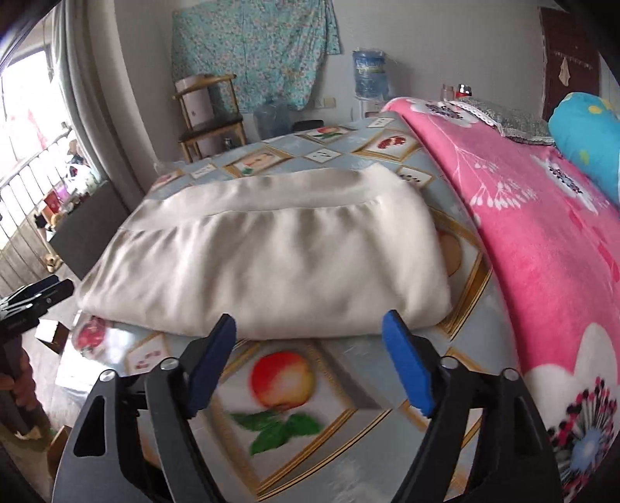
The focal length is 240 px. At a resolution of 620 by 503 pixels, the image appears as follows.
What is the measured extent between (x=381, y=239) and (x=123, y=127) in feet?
6.344

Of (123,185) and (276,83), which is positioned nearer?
(123,185)

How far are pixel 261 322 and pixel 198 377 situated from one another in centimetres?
12.7

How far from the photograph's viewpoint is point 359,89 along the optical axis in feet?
4.828

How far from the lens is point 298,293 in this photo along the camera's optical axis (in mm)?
203

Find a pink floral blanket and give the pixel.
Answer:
[543, 232]

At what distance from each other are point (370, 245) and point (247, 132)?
6.454 ft

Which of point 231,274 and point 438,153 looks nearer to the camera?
point 231,274

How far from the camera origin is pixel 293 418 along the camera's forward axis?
0.158 meters

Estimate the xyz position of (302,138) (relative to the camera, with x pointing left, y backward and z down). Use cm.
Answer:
(1.3, -57.2, -30.7)

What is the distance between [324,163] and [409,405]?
0.430 meters

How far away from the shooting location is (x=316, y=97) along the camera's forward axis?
5.429ft

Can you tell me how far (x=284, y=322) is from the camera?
190 mm

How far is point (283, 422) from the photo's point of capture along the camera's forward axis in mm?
156

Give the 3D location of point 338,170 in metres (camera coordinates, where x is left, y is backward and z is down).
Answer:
(-0.047, -0.343, -0.130)

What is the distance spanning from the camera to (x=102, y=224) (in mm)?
1102

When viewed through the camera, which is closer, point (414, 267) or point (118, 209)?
point (414, 267)

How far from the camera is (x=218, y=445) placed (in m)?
0.142
